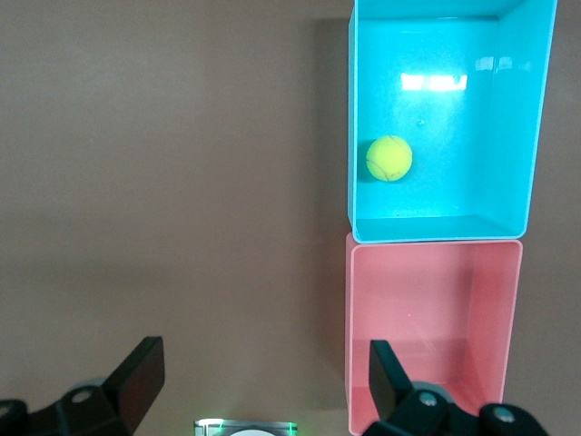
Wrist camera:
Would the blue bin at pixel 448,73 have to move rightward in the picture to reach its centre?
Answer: no
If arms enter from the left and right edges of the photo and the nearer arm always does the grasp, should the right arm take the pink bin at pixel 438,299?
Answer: yes
